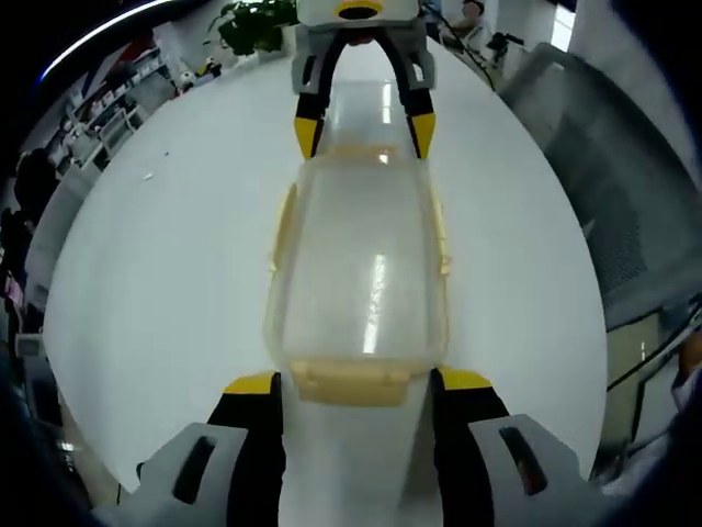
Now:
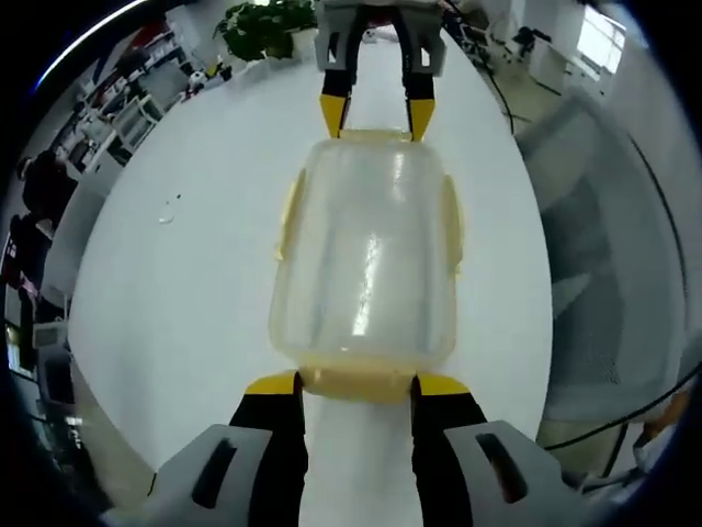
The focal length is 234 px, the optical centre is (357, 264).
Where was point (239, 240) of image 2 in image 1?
[227, 165]
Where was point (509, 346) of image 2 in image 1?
[547, 237]
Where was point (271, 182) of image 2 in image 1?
[265, 121]
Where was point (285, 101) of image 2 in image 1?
[277, 76]
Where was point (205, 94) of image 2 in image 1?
[195, 91]
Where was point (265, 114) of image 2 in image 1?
[258, 86]
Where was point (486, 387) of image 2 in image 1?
[541, 281]
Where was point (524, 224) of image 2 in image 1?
[521, 143]
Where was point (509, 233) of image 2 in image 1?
[509, 146]
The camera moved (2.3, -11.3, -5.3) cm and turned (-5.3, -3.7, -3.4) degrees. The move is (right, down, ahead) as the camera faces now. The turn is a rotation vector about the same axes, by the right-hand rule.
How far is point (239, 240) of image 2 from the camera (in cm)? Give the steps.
Match in image 1: (227, 165)
Lens distortion: too large to triangulate
Depth by eye ≈ 27.2 cm
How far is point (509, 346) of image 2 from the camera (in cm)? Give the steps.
Match in image 1: (547, 237)
Lens distortion: too large to triangulate
Depth by eye ≈ 19.5 cm
